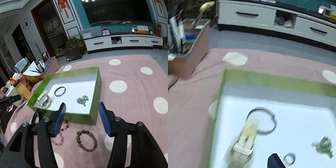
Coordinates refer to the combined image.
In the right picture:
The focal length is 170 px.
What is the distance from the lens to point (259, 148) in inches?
10.57

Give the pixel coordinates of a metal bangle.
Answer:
(262, 120)

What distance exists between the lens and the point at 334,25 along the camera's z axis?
1731mm

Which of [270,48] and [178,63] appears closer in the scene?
[178,63]

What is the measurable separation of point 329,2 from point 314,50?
0.743m

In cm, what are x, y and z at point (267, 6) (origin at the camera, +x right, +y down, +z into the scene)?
(18.9, -81.3, 163.8)

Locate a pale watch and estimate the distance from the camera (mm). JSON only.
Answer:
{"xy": [243, 147], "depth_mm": 203}

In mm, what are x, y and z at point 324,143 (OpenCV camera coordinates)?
(147, 108, 291)

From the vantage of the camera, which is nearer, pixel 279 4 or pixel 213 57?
pixel 213 57

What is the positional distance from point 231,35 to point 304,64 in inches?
54.13

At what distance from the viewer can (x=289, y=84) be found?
338 mm

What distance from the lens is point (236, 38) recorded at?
5.630ft

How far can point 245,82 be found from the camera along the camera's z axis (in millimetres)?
333

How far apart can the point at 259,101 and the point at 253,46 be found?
1.334m

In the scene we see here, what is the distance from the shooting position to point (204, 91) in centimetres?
35.8

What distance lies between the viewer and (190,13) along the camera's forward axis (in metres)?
1.622

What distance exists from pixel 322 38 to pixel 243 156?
1.977 metres

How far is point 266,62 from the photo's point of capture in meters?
0.498

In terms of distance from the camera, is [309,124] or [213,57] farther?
[213,57]
